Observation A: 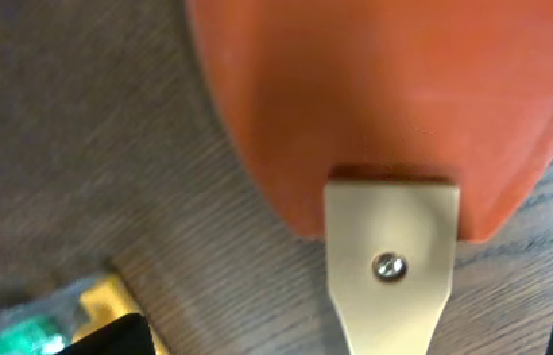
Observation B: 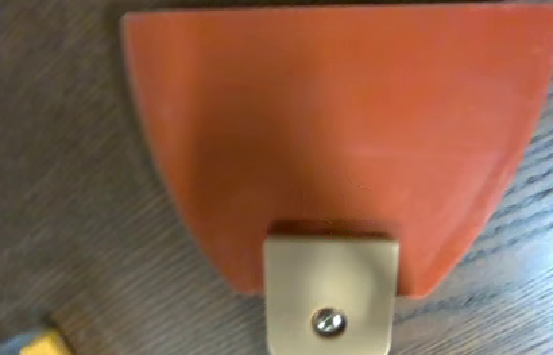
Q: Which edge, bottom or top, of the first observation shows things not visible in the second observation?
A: Bottom
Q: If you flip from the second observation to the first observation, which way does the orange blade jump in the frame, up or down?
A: Up
